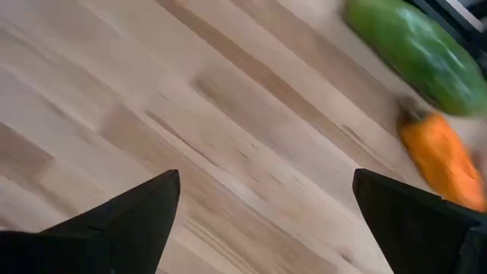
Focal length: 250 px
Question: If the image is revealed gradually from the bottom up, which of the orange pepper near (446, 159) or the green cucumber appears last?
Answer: The green cucumber

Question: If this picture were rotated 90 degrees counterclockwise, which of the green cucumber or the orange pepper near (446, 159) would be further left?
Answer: The green cucumber

